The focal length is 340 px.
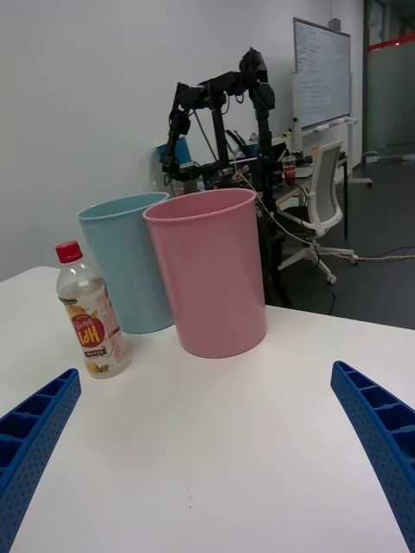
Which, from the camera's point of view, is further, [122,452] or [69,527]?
[122,452]

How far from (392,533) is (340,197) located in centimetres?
436.7

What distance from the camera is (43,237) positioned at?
1.656 meters

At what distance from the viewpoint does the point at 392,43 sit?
539.3 cm

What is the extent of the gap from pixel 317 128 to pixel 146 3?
2133mm

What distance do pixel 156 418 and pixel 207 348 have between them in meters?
0.128

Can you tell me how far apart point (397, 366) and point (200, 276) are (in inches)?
11.07

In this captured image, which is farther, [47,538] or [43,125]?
[43,125]

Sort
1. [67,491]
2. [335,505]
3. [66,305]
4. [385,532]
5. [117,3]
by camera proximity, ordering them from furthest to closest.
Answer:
[117,3]
[66,305]
[67,491]
[335,505]
[385,532]

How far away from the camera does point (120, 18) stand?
1.841 m

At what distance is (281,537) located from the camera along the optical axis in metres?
0.283

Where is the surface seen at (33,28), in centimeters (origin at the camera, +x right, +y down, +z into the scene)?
(-76.3, -112.0, 149.9)

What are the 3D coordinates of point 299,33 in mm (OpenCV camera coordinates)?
(849, -2185, 2972)

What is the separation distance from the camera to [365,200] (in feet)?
13.377

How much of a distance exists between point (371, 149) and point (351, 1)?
2.327 m

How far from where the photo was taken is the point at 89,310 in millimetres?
472

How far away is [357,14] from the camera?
5.163 m

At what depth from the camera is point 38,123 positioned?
5.133 ft

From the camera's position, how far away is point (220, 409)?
0.423 metres

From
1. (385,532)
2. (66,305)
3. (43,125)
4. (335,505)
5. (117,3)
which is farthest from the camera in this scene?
(117,3)

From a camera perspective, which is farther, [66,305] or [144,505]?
[66,305]

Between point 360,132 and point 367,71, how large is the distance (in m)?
0.976

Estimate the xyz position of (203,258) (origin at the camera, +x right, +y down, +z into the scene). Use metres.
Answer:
(0.000, -0.026, 0.444)
